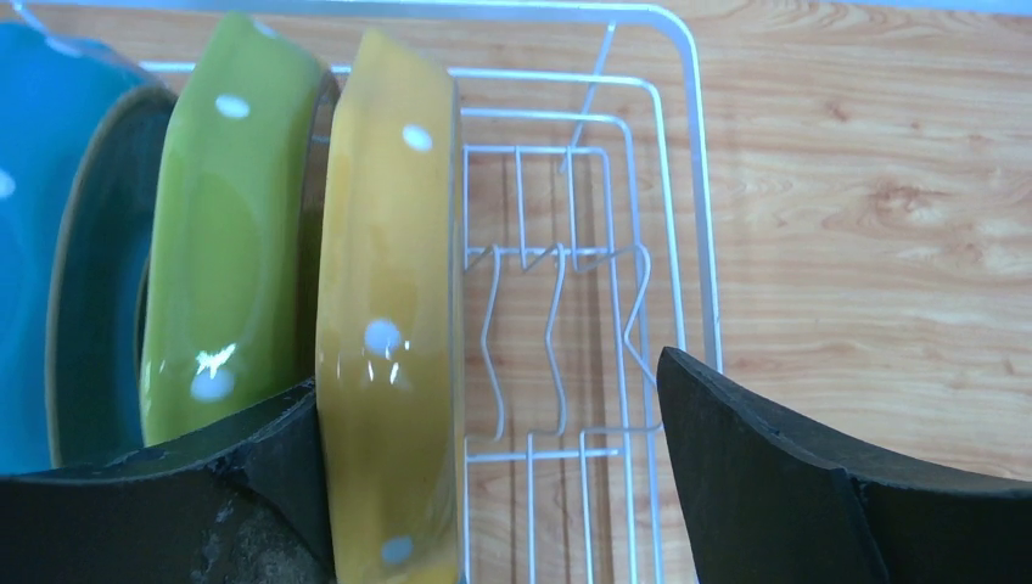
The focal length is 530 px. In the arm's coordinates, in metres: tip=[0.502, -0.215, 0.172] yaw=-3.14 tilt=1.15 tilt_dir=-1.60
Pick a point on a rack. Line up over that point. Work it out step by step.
Rack: pixel (532, 447)
Going straight down, the gripper lands at: (498, 397)
Offset right in the image ≈ 0.019 m
Offset up in the image ≈ -0.026 m
Image right, in the arm's axes = (cos(yaw), sin(yaw)) = (cos(-3.14), sin(-3.14)) = (-1.000, -0.002)
Image up, in the arm's axes = (-sin(yaw), cos(yaw)) = (0.002, -1.000)
Move = offset right · image right + offset up · image up = 0.019 · (-1.000, -0.002) + (-0.026) · (0.002, -1.000) = (-0.019, 0.026) m
Goal = tip + move = (0.502, -0.215) + (-0.019, 0.026) = (0.483, -0.189) m
Length of the move = √((-0.019)² + 0.026²) = 0.032 m
Lined up to begin with (within 0.02 m)? 0.032 ≥ 0.02, so no
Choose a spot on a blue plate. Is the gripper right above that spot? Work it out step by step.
Blue plate: pixel (66, 78)
Going straight down, the gripper lands at: (498, 397)
Offset right in the image ≈ -0.122 m
Offset up in the image ≈ 0.067 m
Image right, in the arm's axes = (cos(yaw), sin(yaw)) = (cos(-3.14), sin(-3.14)) = (-1.000, -0.002)
Image up, in the arm's axes = (-sin(yaw), cos(yaw)) = (0.002, -1.000)
Move = offset right · image right + offset up · image up = -0.122 · (-1.000, -0.002) + 0.067 · (0.002, -1.000) = (0.122, -0.067) m
Goal = tip + move = (0.502, -0.215) + (0.122, -0.067) = (0.624, -0.282) m
Length of the move = √(0.122² + (-0.067)²) = 0.139 m
Lined up (within 0.02 m)? 0.139 ≥ 0.02, so no
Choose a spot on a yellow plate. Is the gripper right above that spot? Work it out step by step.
Yellow plate: pixel (388, 325)
Going straight down, the gripper lands at: (498, 397)
Offset right in the image ≈ -0.030 m
Offset up in the image ≈ -0.001 m
Image right, in the arm's axes = (cos(yaw), sin(yaw)) = (cos(-3.14), sin(-3.14)) = (-1.000, -0.002)
Image up, in the arm's axes = (-sin(yaw), cos(yaw)) = (0.002, -1.000)
Move = offset right · image right + offset up · image up = -0.030 · (-1.000, -0.002) + (-0.001) · (0.002, -1.000) = (0.030, 0.001) m
Goal = tip + move = (0.502, -0.215) + (0.030, 0.001) = (0.532, -0.214) m
Length of the move = √(0.030² + 0.001²) = 0.030 m
Lined up (within 0.02 m)? 0.030 ≥ 0.02, so no
